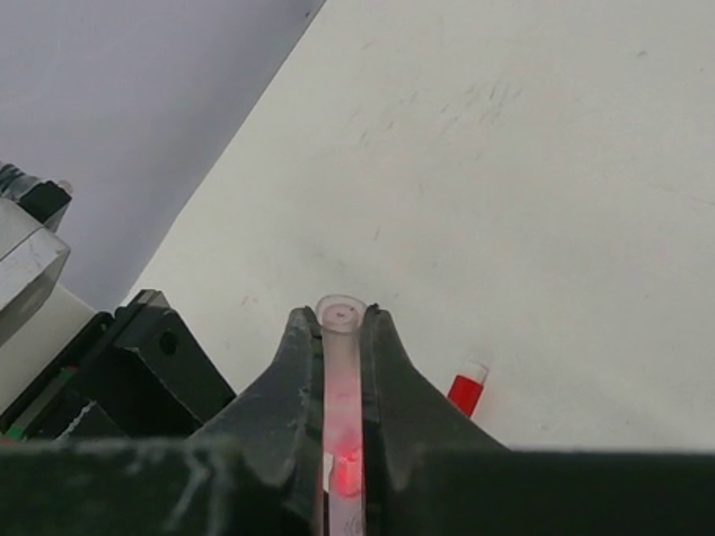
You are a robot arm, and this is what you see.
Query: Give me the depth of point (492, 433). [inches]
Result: Roughly 14.2in.
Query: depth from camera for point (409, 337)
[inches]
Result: Maybe 16.5in.
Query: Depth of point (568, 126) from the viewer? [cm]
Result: Approximately 41.6cm.
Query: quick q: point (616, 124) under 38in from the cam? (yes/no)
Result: Yes.
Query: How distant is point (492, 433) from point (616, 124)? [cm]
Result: Somewhere around 19.2cm.
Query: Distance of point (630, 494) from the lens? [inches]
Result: I'd estimate 1.3in.
